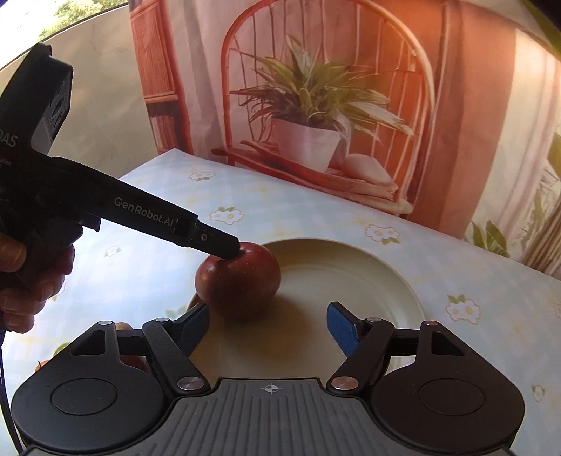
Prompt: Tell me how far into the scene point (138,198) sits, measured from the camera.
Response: 10.9cm

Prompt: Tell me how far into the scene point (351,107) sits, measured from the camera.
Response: 35.3cm

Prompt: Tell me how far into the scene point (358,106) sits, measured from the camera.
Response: 34.5cm

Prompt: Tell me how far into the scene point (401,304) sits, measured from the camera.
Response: 20.4cm

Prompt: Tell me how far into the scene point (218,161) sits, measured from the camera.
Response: 61.4cm

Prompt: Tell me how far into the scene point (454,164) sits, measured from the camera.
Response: 31.3cm

